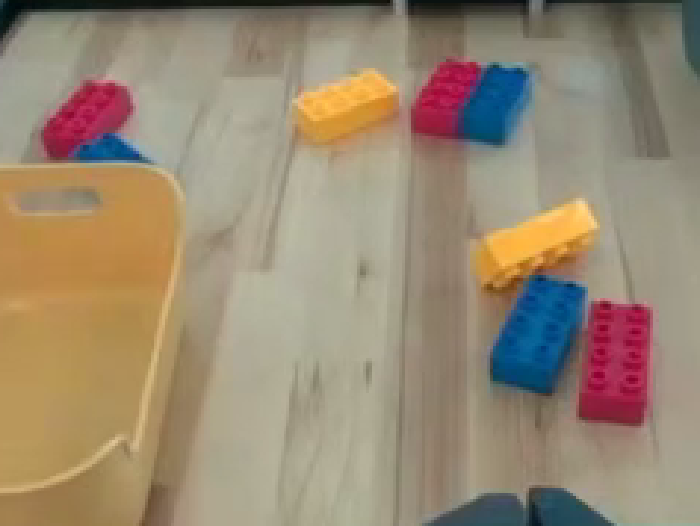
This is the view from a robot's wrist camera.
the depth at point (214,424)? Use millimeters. 459
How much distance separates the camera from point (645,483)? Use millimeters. 411
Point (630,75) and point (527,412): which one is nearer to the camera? point (527,412)
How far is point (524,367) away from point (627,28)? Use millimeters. 377
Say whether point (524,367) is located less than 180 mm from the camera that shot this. no
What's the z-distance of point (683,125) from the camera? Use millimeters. 625
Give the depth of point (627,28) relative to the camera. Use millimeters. 725
